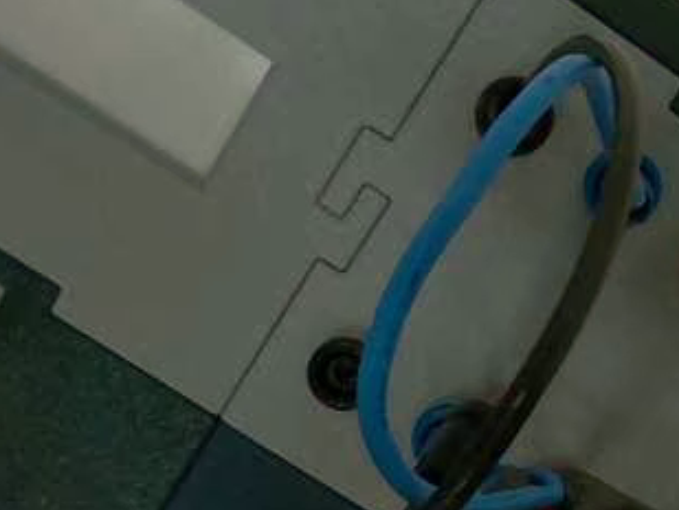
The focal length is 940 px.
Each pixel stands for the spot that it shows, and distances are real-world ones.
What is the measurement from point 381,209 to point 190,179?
35 mm

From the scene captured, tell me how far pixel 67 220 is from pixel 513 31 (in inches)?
3.44

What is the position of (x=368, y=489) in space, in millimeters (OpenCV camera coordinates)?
(6, 45, 178)

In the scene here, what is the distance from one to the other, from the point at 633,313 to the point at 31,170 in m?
0.112

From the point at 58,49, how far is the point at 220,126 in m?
0.031

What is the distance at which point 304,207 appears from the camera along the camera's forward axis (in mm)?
173

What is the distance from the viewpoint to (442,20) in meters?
0.164

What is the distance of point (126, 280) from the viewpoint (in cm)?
18.1

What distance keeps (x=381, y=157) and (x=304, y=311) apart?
1.25 inches

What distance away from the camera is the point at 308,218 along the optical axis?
173mm

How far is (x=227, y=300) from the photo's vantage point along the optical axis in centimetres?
17.8

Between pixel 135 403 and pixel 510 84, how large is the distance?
92 millimetres

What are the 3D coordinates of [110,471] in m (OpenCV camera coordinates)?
(-0.044, 0.043, 0.187)

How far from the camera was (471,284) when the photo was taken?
0.555 feet

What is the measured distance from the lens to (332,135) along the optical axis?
0.170m

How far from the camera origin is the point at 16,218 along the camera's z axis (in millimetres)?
183

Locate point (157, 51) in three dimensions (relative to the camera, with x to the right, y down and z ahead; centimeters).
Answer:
(-3.1, -3.5, 17.4)

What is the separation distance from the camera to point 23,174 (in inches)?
7.15
